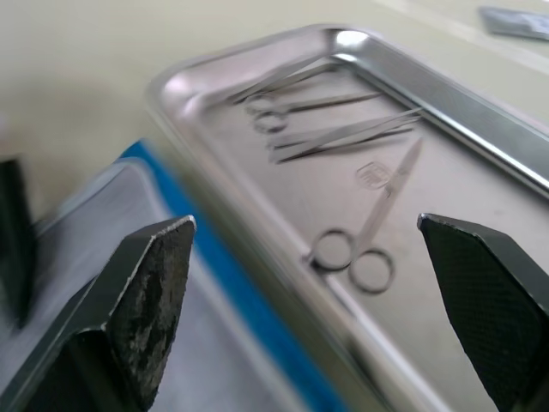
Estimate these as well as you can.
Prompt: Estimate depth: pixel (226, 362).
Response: 14 centimetres

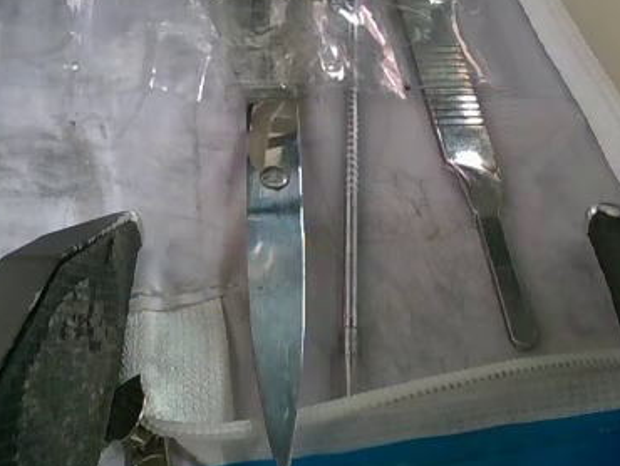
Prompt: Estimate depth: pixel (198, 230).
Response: 10 centimetres

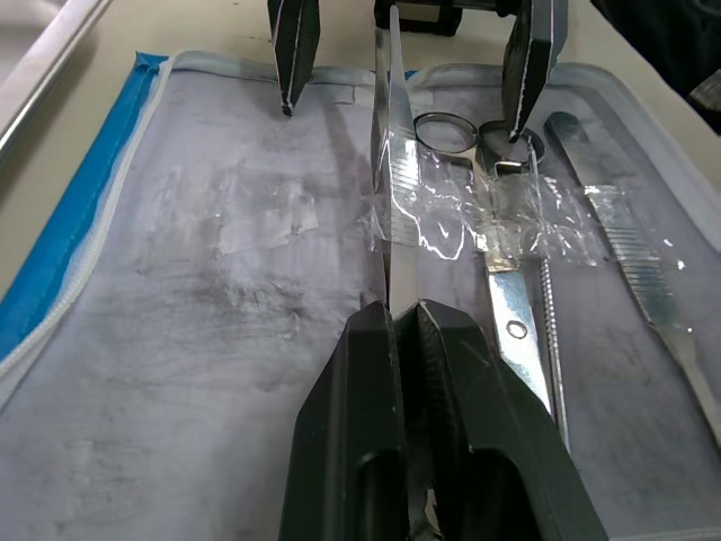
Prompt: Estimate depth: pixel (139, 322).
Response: 10 centimetres

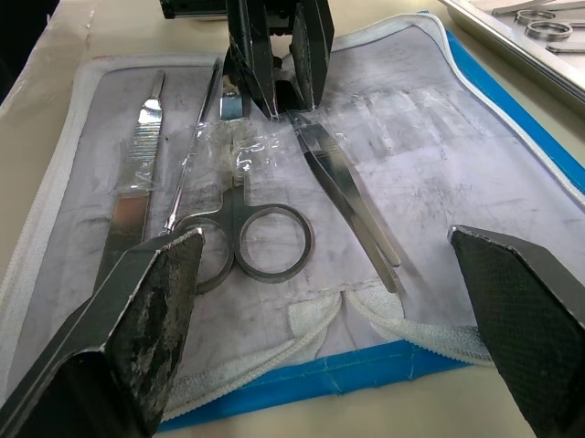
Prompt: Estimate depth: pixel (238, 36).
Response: 14 centimetres

